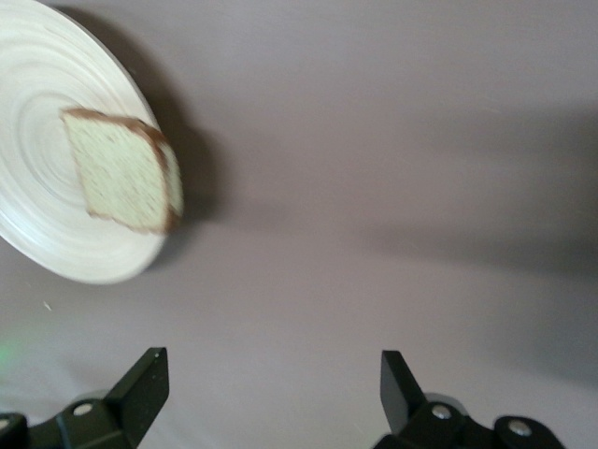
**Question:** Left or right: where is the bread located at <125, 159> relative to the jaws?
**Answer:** left

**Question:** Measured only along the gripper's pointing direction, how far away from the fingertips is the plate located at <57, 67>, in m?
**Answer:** 0.220 m

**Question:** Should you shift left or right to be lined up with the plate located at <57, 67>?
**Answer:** left

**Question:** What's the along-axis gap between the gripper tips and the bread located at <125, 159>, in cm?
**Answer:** 20.1 cm

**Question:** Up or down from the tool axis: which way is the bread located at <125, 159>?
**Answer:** up

